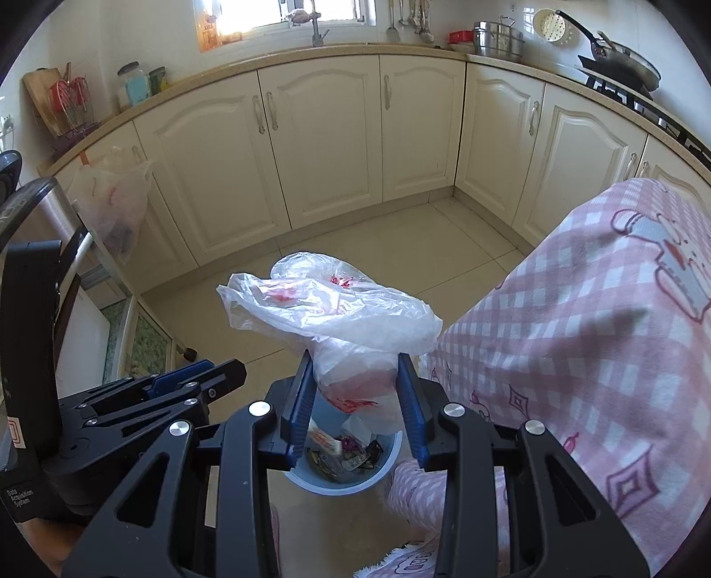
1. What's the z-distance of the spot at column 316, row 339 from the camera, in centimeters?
Approximately 10.5 cm.
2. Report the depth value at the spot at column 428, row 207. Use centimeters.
I'd estimate 131.2 cm.
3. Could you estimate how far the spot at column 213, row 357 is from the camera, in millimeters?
It's about 834 mm away.
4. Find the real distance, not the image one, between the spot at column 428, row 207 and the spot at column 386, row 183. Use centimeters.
Just about 29.1 cm.
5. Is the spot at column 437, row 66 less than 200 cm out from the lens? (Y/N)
Y.
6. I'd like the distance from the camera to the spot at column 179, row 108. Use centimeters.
That's 57.8 cm.
